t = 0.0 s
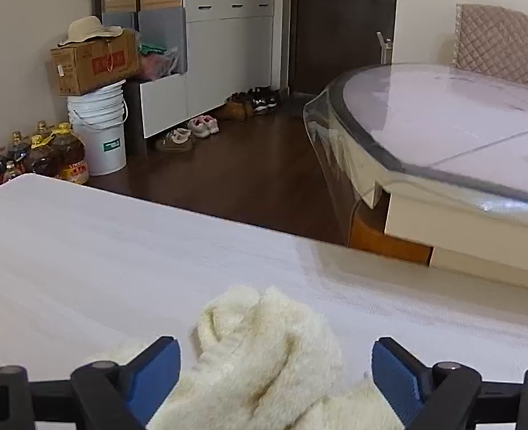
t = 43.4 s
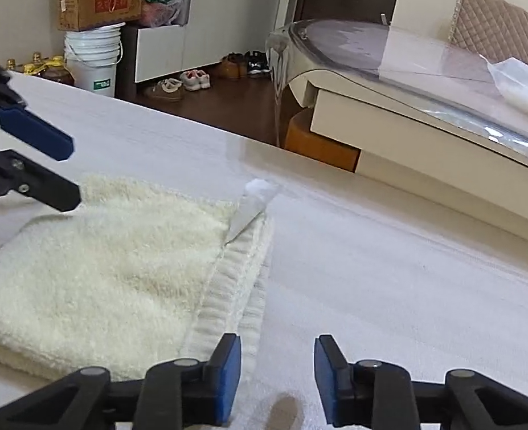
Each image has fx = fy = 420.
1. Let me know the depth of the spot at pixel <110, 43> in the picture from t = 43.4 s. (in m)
About 1.94 meters
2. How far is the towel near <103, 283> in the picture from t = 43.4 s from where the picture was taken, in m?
About 0.19 meters
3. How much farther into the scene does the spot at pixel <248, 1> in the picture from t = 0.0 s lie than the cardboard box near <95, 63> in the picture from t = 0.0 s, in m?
About 0.99 meters
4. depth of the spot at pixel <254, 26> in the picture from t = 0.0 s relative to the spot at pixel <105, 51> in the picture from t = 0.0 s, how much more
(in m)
About 1.13 meters
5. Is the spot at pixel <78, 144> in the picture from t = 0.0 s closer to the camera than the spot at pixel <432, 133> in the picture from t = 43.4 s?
No
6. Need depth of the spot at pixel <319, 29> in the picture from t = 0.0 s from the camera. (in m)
About 3.23 meters
